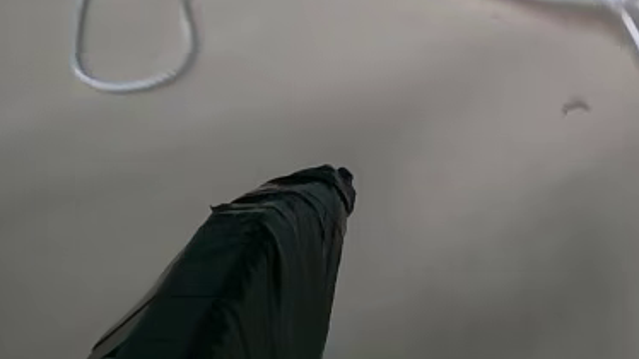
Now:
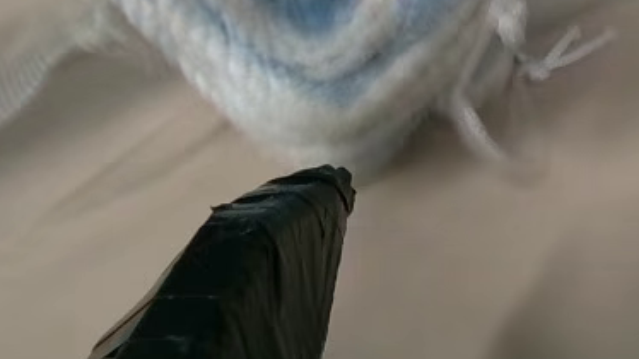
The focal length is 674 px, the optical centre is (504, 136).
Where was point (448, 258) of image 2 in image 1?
out of view
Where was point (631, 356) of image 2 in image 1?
out of view
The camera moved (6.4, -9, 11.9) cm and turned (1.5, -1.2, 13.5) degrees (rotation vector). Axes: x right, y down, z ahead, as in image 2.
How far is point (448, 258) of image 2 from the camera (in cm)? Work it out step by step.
In image 1: out of view, so can't triangulate
Depth by eye ≈ 15.0 cm
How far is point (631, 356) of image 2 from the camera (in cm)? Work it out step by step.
In image 1: out of view, so can't triangulate
Depth by eye ≈ 12.9 cm
